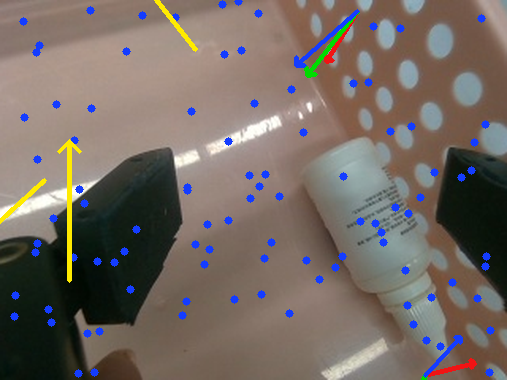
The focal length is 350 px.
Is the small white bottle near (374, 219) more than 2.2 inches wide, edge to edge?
no
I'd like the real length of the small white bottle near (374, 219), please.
3.3 inches
